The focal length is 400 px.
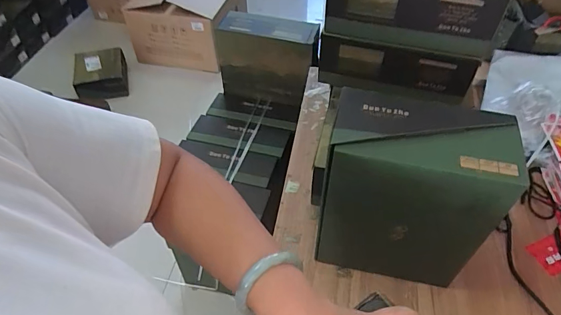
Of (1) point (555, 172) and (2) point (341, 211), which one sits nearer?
(2) point (341, 211)

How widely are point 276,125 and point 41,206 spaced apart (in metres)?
1.15

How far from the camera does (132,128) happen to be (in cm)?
34.6

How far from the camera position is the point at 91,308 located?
22.9cm

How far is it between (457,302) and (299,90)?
88.2 centimetres

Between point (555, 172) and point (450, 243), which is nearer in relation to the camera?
point (450, 243)

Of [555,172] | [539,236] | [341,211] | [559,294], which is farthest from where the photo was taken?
[555,172]

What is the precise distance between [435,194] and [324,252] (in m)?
0.26

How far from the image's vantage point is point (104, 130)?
1.048ft

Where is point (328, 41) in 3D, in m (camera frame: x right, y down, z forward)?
(0.104, -0.250, 0.860)

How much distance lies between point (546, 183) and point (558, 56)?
423 millimetres

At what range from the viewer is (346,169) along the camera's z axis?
544 millimetres

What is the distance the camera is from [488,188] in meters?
0.50

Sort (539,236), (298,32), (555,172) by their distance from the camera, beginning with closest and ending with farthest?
(539,236) < (555,172) < (298,32)

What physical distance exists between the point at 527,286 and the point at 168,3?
217.5cm

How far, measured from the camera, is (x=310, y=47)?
1294 millimetres

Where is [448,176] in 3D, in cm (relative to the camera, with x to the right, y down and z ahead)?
(21.6, 2.4, 50.5)

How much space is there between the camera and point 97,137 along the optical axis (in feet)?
1.03

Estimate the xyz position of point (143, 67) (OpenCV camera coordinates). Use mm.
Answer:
(-878, -578, 2606)

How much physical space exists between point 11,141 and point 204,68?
2.26 m

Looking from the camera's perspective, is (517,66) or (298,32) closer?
(517,66)

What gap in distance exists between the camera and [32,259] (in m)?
0.22

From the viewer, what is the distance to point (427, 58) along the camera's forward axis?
819 mm
